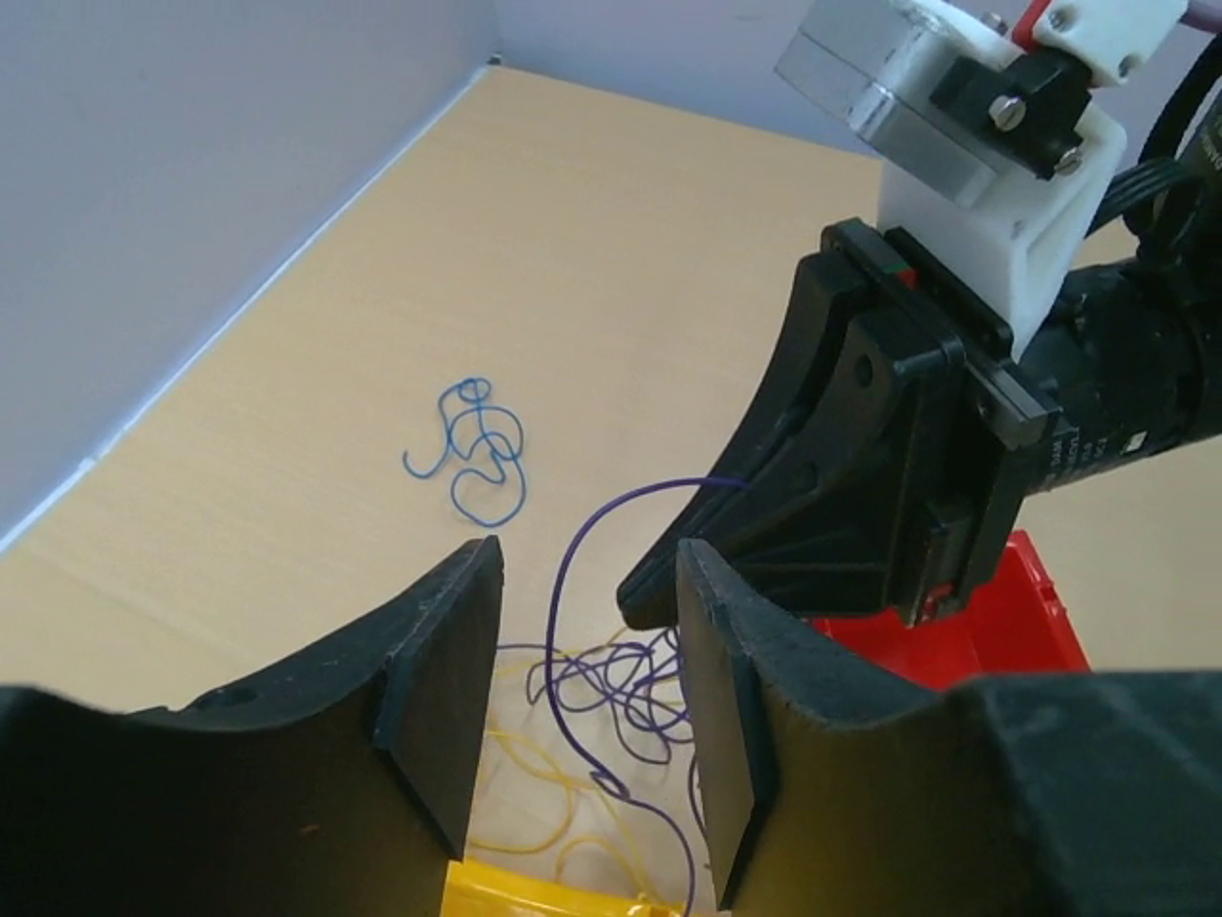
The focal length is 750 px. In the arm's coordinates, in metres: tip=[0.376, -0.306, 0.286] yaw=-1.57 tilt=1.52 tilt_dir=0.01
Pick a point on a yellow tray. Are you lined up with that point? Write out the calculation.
Yellow tray: pixel (482, 889)
Where the gripper would land if it went straight down: (626, 822)
Error right in the picture ≈ -0.054 m
Error up in the picture ≈ -0.038 m
Picture right, in the arm's axes = (cos(yaw), sin(yaw)) = (cos(-1.57), sin(-1.57)) = (0.001, -1.000)
Picture up, in the arm's axes = (-sin(yaw), cos(yaw)) = (1.000, 0.001)
Move = error right × picture right + error up × picture up = -0.054 × (0.001, -1.000) + (-0.038) × (1.000, 0.001) = (-0.038, 0.054) m
Target = tip + move = (0.376, -0.306) + (-0.038, 0.054) = (0.338, -0.252) m
Length of the move = √((-0.038)² + 0.054²) = 0.066 m
Lined up (within 0.02 m)? 0.066 ≥ 0.02, so no
